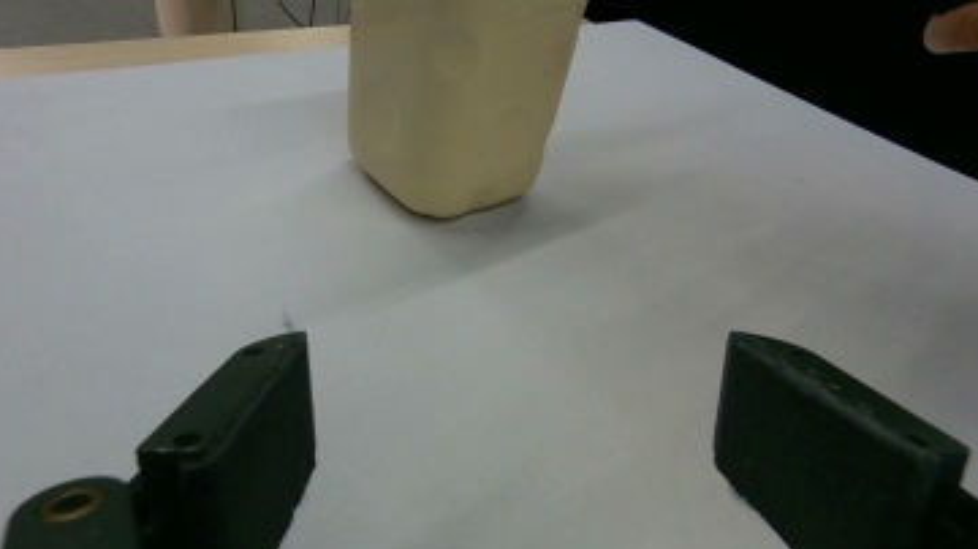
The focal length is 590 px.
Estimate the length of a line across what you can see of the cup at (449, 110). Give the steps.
True size: about 9.9 cm
Edges: (349, 110), (555, 110)
Size in pixels = 555 - 349 = 206 px
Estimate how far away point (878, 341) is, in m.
0.29
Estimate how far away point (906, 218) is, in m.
0.39
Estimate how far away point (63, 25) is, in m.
1.85
